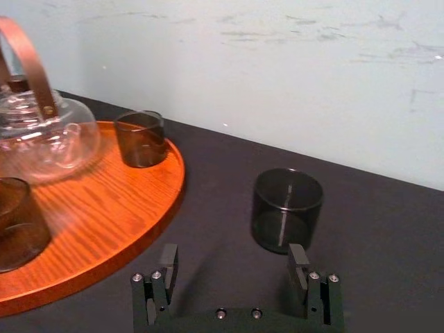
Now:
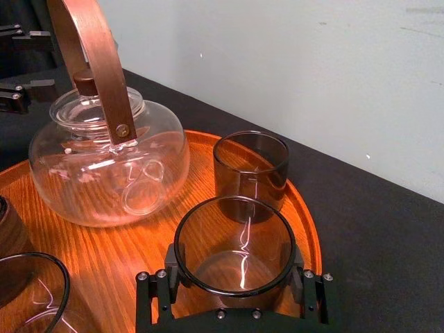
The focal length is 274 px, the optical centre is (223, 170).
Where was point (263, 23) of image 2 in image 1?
[144, 41]
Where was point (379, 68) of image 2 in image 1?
[216, 67]
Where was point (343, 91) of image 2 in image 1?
[201, 83]
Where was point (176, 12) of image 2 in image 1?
[77, 33]
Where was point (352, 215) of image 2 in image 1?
[211, 156]
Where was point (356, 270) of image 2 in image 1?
[208, 180]
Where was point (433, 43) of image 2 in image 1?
[237, 51]
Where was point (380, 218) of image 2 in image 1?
[227, 156]
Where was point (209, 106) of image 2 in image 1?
[116, 106]
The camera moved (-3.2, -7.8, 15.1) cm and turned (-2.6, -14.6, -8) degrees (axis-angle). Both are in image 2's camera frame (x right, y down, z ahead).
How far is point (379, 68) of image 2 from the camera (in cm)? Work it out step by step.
Match in image 1: (216, 67)
Lens distortion: small
Without the rotation = (216, 67) rotated by (2.6, 14.6, 8) degrees = (304, 54)
Disparity in x = 304 − 379 = -75 px
Pixels from centre = 304 − 223 = 81 px
Depth = (focal length × move right − pixels from centre × move ahead) / disparity = (274 × (-3.2) − 81 × 15.1) / (-75) = (-876.8 − 1223.1) / (-75) = -2099.9 / (-75) = 28.0 cm
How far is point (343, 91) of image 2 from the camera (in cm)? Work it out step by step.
Match in image 1: (201, 83)
Lens distortion: small
Without the rotation = (201, 83) rotated by (2.6, 14.6, 8) degrees = (285, 70)
Disparity in x = 285 − 343 = -58 px
Pixels from centre = 285 − 223 = 62 px
Depth = (focal length × move right − pixels from centre × move ahead) / disparity = (274 × (-3.2) − 62 × 15.1) / (-58) = (-876.8 − 936.2) / (-58) = -1813 / (-58) = 31.3 cm
